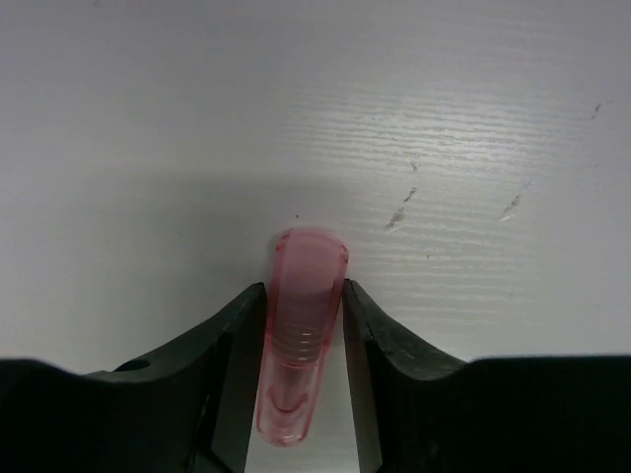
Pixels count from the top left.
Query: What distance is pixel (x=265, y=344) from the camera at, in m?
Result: 0.149 m.
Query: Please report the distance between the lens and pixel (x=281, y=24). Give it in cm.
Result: 14.3 cm.
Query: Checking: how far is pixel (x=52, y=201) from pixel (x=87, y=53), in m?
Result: 0.057 m.
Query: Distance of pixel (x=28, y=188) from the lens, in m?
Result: 0.148 m.
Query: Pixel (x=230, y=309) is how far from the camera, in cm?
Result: 11.2 cm.
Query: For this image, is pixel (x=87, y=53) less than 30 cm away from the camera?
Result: Yes.
